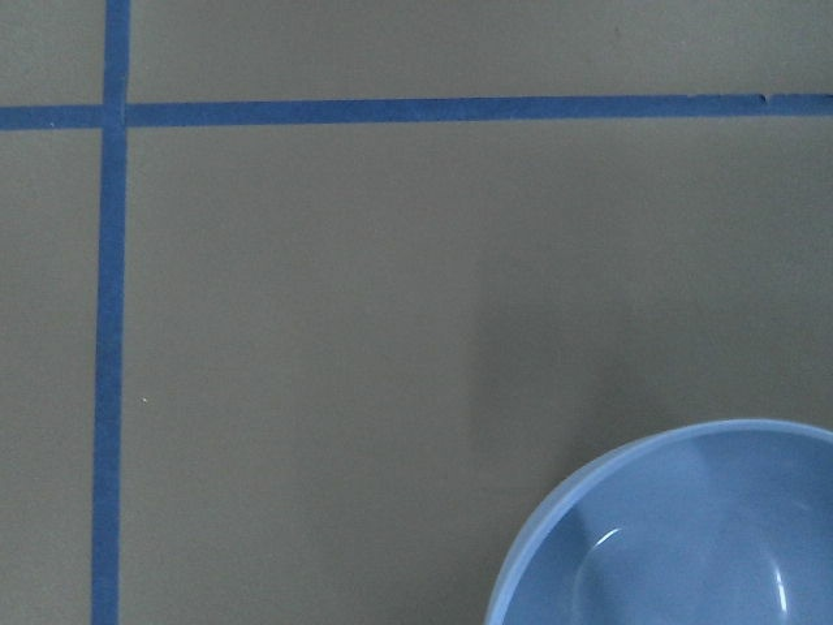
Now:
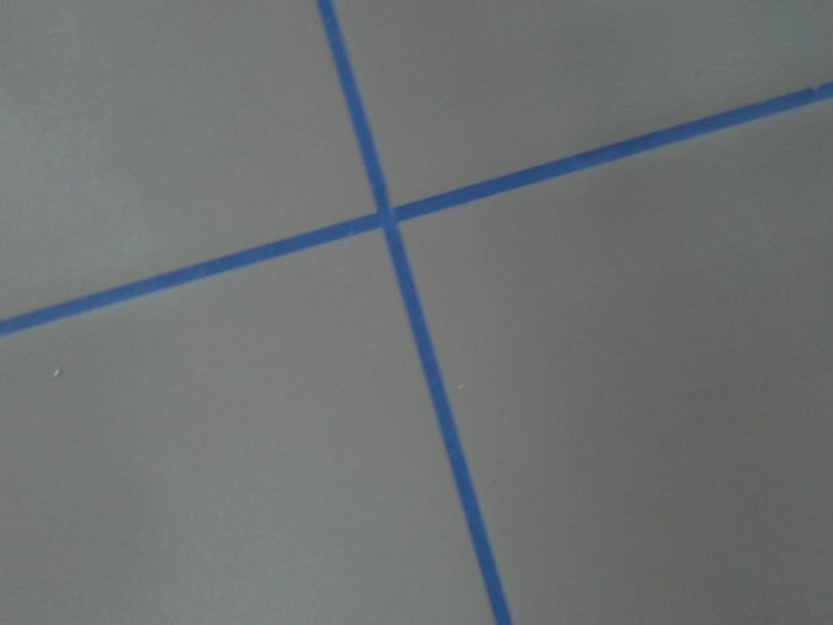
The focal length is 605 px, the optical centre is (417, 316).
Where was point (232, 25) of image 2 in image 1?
out of view
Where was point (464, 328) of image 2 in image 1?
[178, 312]
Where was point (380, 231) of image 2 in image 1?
[98, 132]
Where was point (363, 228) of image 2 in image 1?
[75, 123]
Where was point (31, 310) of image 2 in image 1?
out of view
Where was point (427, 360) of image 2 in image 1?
[107, 345]
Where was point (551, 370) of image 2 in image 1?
[291, 409]
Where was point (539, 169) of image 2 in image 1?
[358, 111]
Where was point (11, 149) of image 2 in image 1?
out of view
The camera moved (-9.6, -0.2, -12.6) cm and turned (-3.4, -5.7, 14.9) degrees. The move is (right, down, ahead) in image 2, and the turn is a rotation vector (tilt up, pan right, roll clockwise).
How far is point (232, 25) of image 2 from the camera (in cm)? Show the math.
In image 1: out of view, so can't triangulate
Depth by eye ≈ 38.7 cm
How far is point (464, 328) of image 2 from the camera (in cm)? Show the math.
In image 1: (178, 312)
Lens distortion: small
Corrected for the turn = (178, 312) rotated by (3.4, 5.7, -14.9) degrees = (247, 329)
Disparity in x = 247 - 464 = -217 px
Pixels from centre = 247 - 417 = -170 px
Depth = (focal length · move right - pixels from centre · move ahead) / disparity = (605 · (-9.6) - (-170) · (-12.6)) / (-217) = (-5808 - 2142) / (-217) = -7950 / (-217) = 36.6 cm
